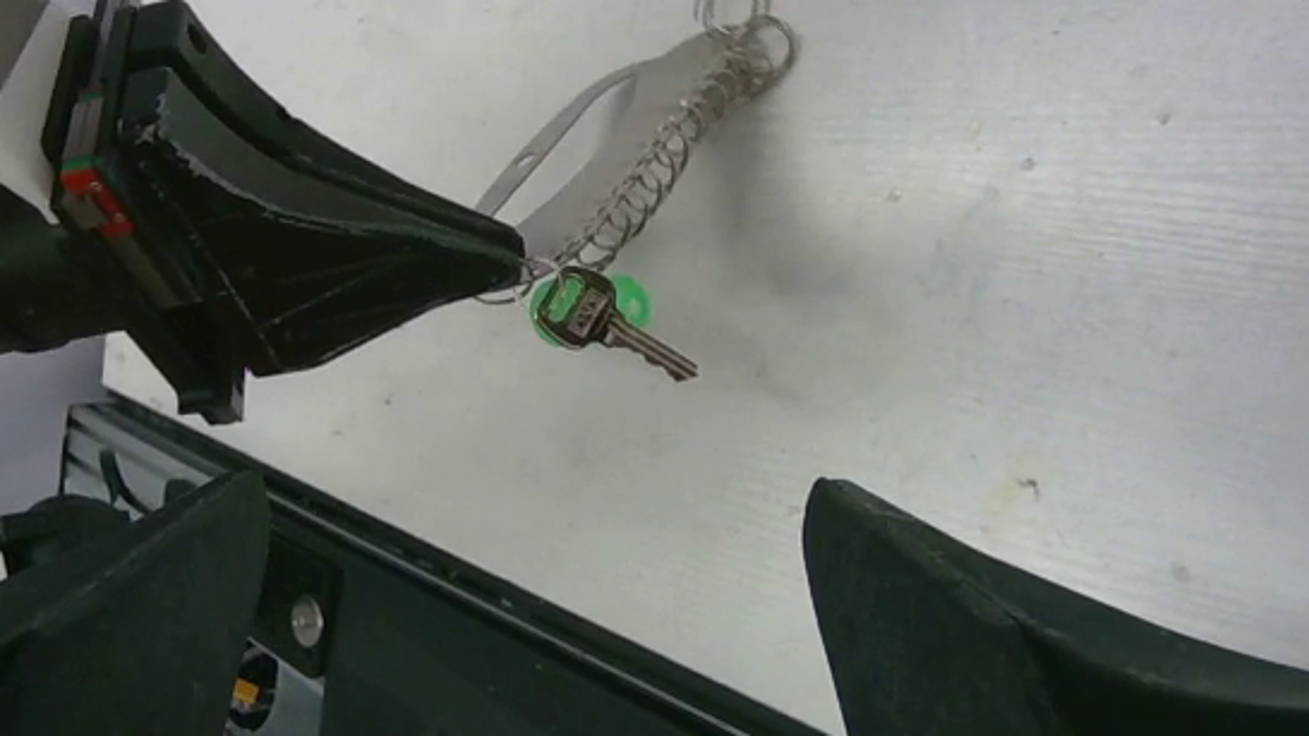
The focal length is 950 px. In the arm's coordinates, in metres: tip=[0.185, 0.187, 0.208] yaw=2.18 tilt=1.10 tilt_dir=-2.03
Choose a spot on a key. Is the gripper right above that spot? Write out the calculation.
Key: pixel (576, 310)
Where the gripper would land: (988, 445)
Gap right in the image: about -0.093 m
Gap up in the image: about 0.042 m
Image right, in the arm's axes = (cos(yaw), sin(yaw)) = (cos(2.18), sin(2.18)) = (-0.572, 0.820)
Image up, in the arm's axes = (-sin(yaw), cos(yaw)) = (-0.820, -0.572)
Move = gap right * image right + gap up * image up = -0.093 * (-0.572, 0.820) + 0.042 * (-0.820, -0.572) = (0.019, -0.100) m
Target = tip + move = (0.185, 0.187) + (0.019, -0.100) = (0.204, 0.087) m
Length of the move = sqrt(0.019^2 + (-0.100)^2) = 0.102 m
Lined up (within 0.02 m)? 0.102 >= 0.02, so no
